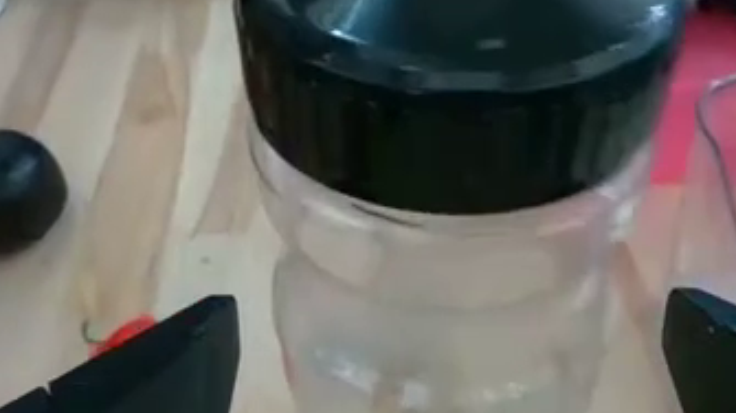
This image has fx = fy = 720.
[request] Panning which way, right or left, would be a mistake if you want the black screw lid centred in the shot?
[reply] left
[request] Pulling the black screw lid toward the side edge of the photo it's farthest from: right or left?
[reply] left
